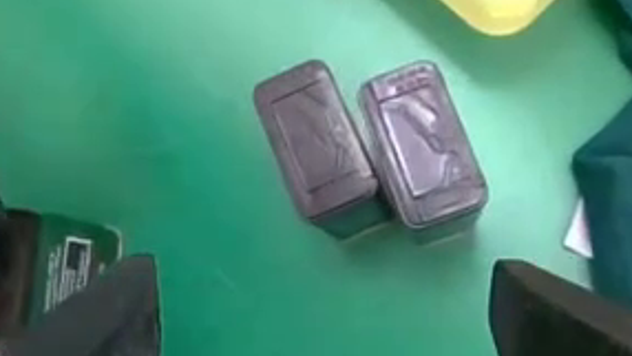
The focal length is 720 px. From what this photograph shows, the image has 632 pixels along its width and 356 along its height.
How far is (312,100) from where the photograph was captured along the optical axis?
268 millimetres

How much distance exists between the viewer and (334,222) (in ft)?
0.92

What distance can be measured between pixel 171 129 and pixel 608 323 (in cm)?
30.6

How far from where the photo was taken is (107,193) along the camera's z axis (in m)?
0.37

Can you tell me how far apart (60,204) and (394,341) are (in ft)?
0.61

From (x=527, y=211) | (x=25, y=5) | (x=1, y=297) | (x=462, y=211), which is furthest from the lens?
(x=25, y=5)

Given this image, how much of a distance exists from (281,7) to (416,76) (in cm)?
12.9

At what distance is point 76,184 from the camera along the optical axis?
14.60 inches

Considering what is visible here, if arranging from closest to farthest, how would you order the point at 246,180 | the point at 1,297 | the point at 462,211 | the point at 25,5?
1. the point at 462,211
2. the point at 1,297
3. the point at 246,180
4. the point at 25,5

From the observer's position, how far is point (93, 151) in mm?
372

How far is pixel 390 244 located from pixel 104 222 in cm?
14.6

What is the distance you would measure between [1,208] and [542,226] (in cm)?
22.5

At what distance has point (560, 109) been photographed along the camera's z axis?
334 millimetres

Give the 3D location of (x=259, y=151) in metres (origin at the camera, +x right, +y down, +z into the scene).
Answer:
(-0.029, -0.013, 0.356)

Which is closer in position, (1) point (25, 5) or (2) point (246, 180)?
(2) point (246, 180)

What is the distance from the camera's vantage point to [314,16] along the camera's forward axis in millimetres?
364

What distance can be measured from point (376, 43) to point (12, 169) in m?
0.21

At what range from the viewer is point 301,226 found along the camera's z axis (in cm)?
34.5

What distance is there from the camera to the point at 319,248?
0.34 metres

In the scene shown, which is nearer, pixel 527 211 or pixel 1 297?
pixel 1 297

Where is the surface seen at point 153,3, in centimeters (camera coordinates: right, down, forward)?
(-8.9, -9.5, 38.2)

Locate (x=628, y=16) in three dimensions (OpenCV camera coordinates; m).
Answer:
(0.133, -0.069, 0.314)

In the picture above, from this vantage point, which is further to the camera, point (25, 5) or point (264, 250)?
point (25, 5)
